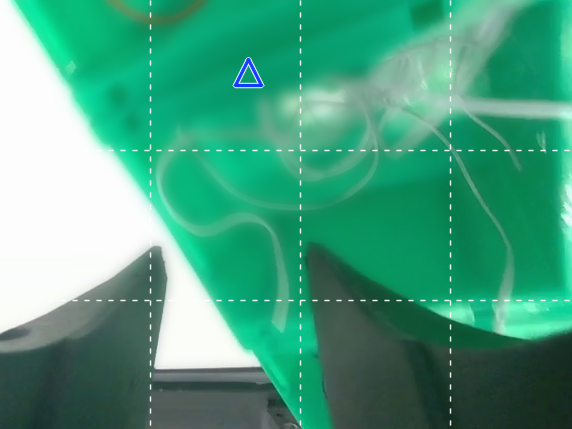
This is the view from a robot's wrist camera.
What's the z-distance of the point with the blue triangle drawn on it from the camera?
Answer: Around 4.7in
